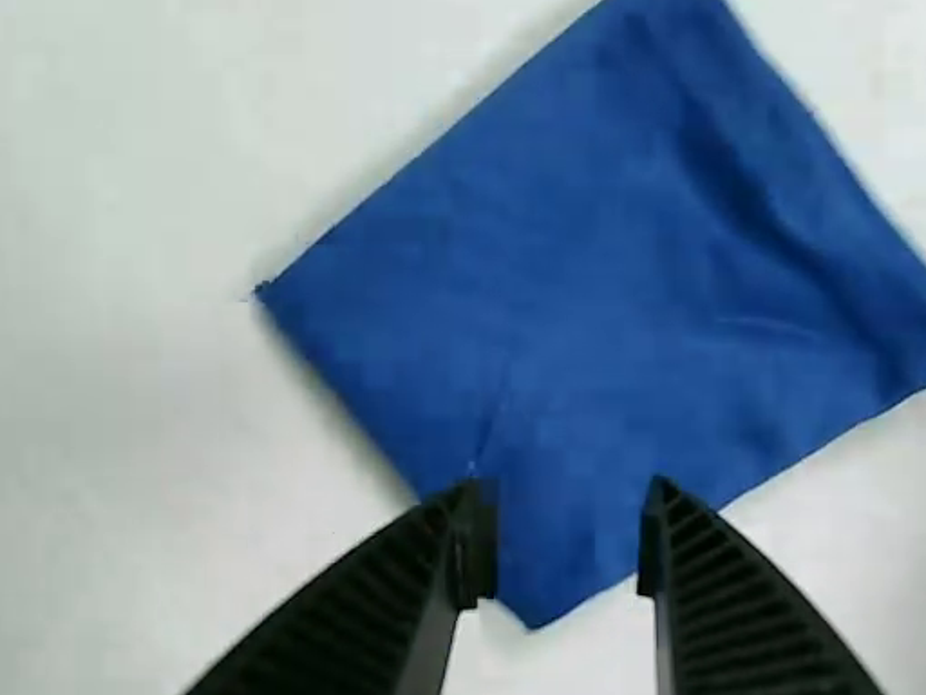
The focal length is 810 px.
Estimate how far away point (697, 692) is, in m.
0.087
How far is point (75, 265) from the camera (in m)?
0.277
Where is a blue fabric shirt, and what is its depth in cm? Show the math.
Position in the image: (632, 279)
Endpoints: (401, 471), (830, 145)
Size in the image = sqrt((830 - 401)**2 + (471 - 145)**2) = 539 px
Actual size ~ 16.9 cm
Depth = focal length * actual size / size in the image = 810 * 16.9 / 539 = 25.4 cm
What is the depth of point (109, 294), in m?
0.277
